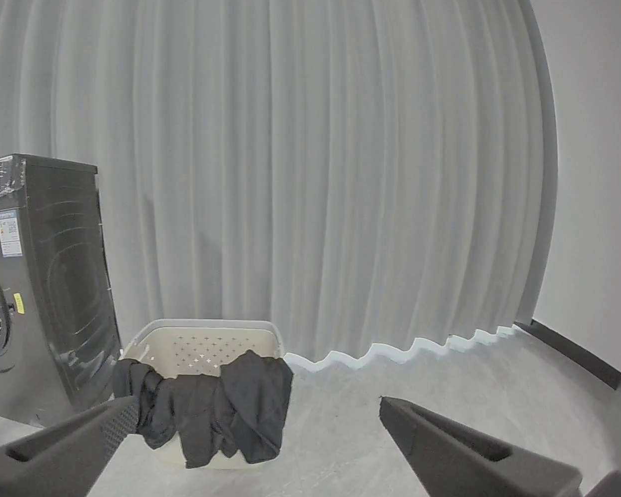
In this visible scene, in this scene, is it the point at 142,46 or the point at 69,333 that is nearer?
the point at 69,333

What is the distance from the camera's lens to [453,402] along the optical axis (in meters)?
0.903

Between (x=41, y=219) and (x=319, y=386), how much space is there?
1111mm

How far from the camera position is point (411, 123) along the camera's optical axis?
0.975 m

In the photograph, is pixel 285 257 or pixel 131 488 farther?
pixel 285 257

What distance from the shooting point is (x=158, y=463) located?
0.510 metres

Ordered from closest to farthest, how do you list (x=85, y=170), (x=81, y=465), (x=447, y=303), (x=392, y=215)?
(x=81, y=465)
(x=85, y=170)
(x=392, y=215)
(x=447, y=303)

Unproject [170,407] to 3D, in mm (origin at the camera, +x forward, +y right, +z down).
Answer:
(437, -286, 343)

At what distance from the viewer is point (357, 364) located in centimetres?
114.9

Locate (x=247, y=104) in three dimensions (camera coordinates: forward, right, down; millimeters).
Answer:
(841, -204, -518)

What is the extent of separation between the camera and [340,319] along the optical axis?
109.6 cm

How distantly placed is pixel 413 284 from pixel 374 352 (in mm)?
400

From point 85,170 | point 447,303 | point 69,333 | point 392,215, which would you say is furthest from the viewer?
point 447,303

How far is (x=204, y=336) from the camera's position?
0.709 meters

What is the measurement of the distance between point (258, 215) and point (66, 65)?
1013mm

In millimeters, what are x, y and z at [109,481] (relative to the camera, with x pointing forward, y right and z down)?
(394, -512, 642)

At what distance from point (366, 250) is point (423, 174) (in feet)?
1.293

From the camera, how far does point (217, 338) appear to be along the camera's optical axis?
0.717 meters

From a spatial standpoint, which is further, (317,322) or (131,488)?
(317,322)

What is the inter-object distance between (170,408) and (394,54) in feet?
4.314

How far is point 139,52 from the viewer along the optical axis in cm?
71.8

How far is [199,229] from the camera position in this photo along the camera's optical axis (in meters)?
0.910

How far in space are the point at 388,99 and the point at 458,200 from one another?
1.737ft
